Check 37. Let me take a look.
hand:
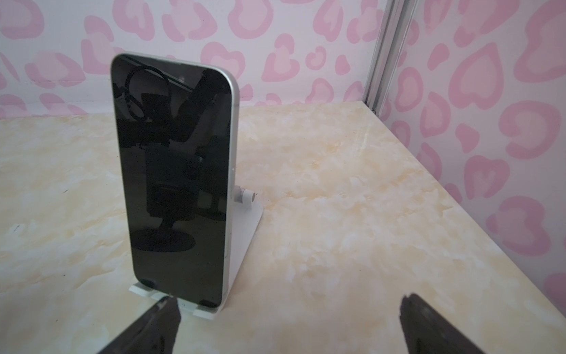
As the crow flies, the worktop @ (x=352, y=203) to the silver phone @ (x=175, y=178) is 192 mm.
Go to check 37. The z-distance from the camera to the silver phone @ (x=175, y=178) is 133 mm.
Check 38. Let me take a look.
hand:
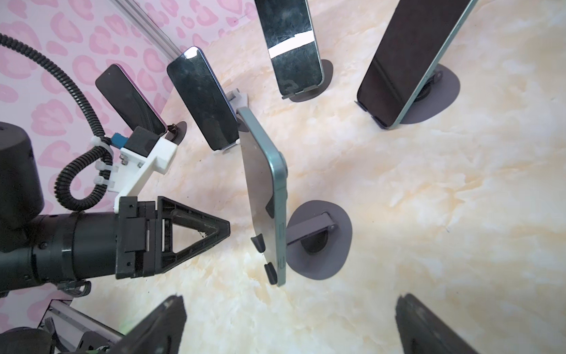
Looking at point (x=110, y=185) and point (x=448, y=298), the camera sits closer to point (x=448, y=298).
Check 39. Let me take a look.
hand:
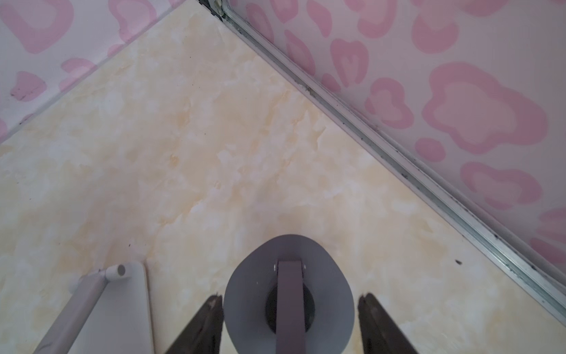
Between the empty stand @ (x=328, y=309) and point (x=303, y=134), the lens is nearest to the empty stand @ (x=328, y=309).
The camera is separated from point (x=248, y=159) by 245 mm.
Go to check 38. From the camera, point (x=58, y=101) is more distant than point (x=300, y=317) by 332 mm.
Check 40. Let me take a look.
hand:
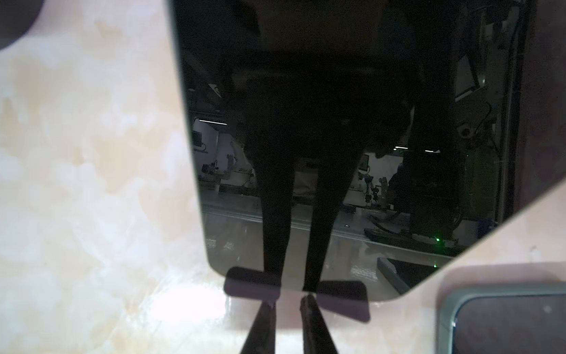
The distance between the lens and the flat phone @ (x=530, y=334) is 98 mm.
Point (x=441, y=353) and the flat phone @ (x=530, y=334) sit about 38 mm from each other.
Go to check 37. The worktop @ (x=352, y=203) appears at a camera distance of 261 mm.
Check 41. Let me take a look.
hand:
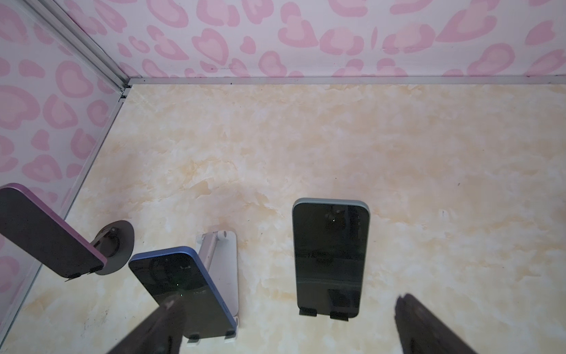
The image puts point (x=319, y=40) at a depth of 402 mm.
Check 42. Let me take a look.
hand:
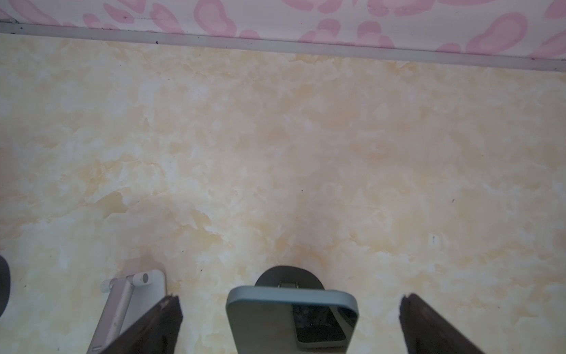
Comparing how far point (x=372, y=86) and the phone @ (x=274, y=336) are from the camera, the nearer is the phone @ (x=274, y=336).
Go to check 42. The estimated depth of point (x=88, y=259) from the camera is 271 mm.
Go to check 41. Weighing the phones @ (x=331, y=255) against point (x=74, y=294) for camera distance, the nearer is the phones @ (x=331, y=255).
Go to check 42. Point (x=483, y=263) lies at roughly 237 mm from the camera.
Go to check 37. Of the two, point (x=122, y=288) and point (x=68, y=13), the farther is point (x=68, y=13).
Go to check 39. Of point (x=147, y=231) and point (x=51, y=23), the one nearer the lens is point (x=147, y=231).
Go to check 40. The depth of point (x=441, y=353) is 103 mm.
